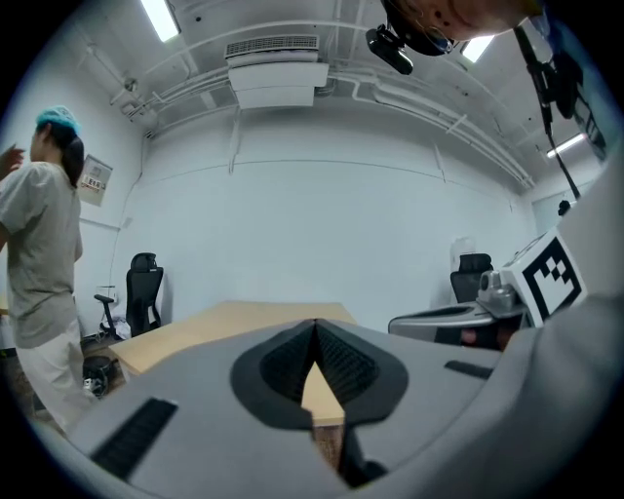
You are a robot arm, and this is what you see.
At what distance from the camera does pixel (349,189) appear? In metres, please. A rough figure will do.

1.24 m

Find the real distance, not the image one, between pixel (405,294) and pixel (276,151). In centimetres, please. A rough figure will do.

182 cm

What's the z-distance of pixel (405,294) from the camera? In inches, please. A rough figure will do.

46 in

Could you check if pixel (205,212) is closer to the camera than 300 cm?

Yes

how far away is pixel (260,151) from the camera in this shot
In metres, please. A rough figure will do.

1.26 m

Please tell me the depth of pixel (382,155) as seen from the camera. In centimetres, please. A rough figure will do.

131 cm

